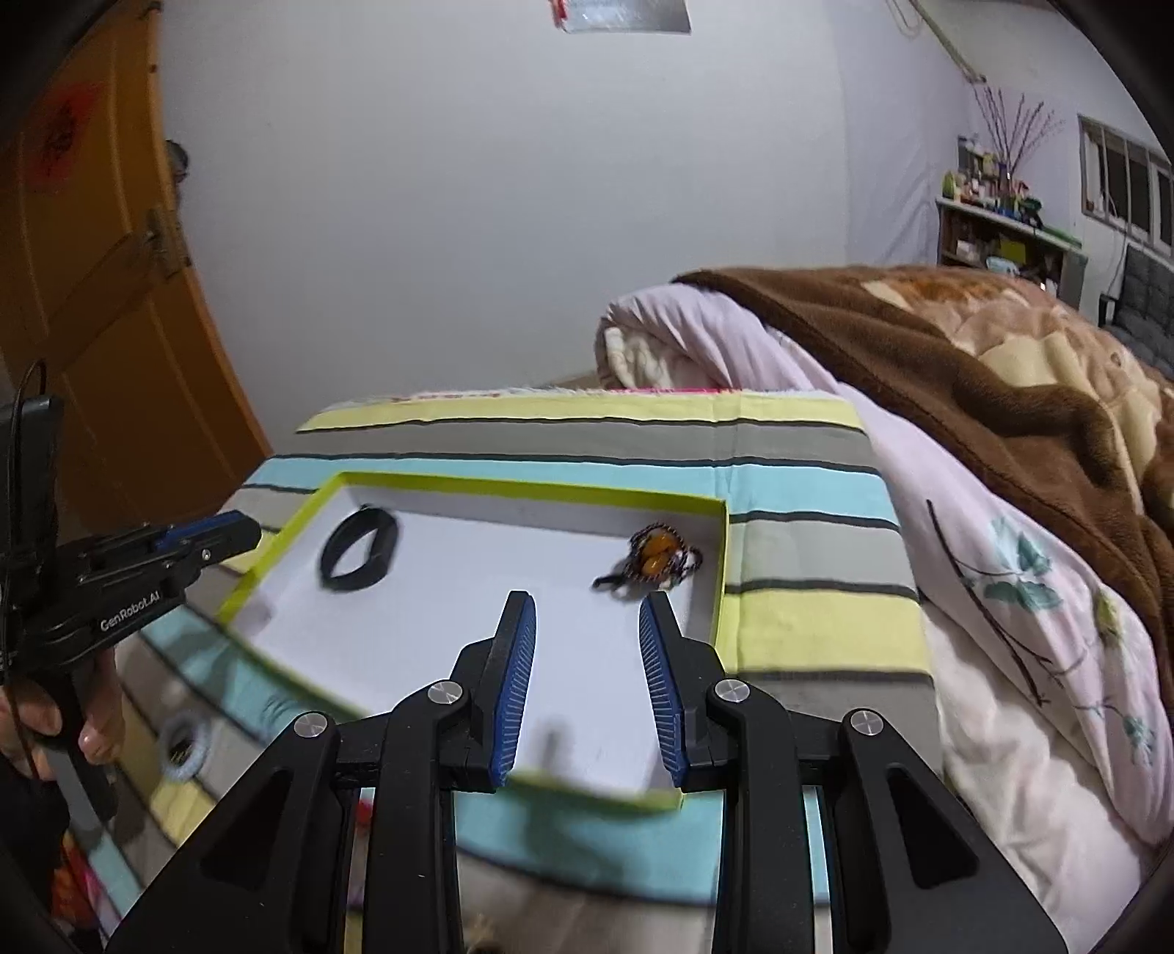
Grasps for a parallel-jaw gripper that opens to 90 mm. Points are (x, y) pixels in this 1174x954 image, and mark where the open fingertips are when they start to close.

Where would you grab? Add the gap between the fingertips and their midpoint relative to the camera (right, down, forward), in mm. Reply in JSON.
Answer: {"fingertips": [[354, 602], [401, 515]], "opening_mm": 77, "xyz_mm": [-133, 41, 271]}

